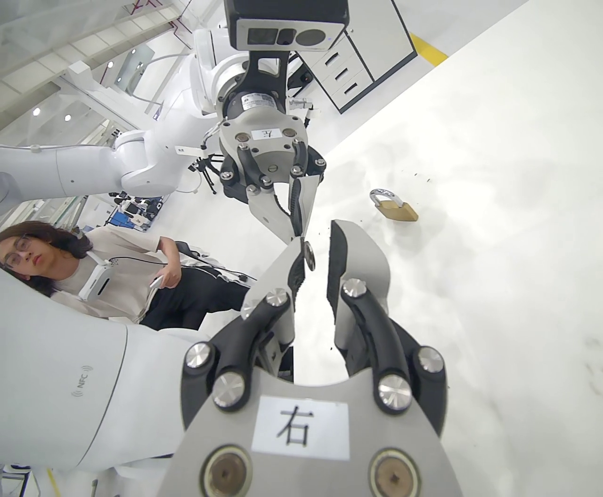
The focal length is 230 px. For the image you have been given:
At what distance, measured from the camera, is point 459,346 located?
183mm

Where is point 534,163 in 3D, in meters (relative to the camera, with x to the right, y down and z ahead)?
(0.227, -0.072, 0.202)

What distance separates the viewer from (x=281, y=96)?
0.211 m

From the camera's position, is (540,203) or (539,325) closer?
(539,325)

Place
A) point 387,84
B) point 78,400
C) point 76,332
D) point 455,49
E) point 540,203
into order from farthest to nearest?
point 387,84 > point 455,49 > point 76,332 > point 78,400 > point 540,203

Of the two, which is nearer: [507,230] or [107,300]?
[507,230]

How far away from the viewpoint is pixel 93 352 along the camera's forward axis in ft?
0.992

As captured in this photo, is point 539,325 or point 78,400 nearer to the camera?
point 539,325

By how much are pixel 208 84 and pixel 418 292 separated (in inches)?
12.42

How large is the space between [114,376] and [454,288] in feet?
1.485

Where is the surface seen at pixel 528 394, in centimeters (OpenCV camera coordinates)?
(15.8, 11.0, 13.9)

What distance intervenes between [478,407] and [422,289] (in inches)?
4.11

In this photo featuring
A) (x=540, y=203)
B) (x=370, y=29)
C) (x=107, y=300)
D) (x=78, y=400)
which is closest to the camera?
(x=540, y=203)

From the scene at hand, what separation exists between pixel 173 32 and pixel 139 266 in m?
6.049

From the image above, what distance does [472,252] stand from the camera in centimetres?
20.9

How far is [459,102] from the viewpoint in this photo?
302 millimetres

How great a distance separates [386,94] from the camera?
2.015 metres

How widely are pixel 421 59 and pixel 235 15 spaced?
8.105 feet

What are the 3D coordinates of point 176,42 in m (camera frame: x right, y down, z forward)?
(-2.731, -4.281, 4.578)

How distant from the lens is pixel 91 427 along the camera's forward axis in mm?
259

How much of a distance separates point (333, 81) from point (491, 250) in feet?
8.448

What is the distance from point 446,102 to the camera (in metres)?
0.318

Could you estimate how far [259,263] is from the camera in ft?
6.680
